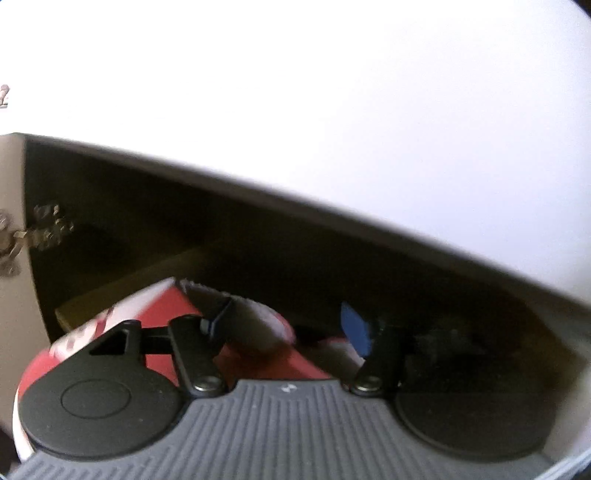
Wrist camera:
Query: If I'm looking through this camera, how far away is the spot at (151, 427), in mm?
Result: 41
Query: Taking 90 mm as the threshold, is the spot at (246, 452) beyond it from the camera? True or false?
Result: False
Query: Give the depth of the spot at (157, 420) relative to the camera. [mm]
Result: 43
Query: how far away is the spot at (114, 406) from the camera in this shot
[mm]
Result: 44
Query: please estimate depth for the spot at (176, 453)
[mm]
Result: 36
